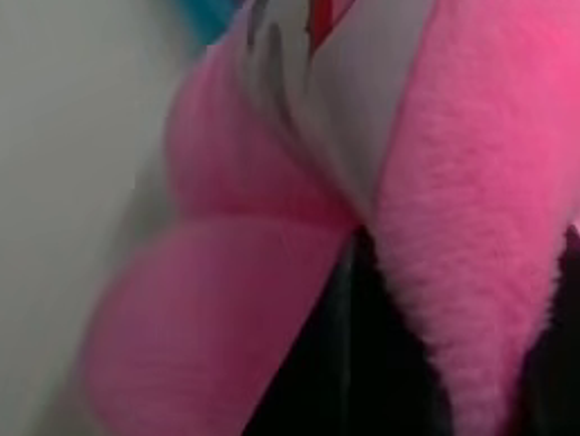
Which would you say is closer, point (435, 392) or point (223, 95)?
point (435, 392)

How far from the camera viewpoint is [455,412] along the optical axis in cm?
6.1

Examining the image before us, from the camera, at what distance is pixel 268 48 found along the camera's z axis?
103 millimetres

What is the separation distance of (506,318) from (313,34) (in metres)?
0.039

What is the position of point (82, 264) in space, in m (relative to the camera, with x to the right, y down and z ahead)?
(-0.039, 0.008, 0.177)

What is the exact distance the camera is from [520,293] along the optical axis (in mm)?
63

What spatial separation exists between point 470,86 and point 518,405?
0.078ft

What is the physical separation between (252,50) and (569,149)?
2.02 inches

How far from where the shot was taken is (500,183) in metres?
0.064

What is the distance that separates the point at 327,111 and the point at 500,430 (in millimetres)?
33

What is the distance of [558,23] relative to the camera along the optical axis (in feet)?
0.228

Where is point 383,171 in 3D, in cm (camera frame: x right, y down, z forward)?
(0.7, -0.4, 6.9)

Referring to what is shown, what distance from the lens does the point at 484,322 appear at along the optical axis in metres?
0.062

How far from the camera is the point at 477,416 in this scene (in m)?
0.062

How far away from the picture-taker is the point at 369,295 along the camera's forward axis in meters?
0.065
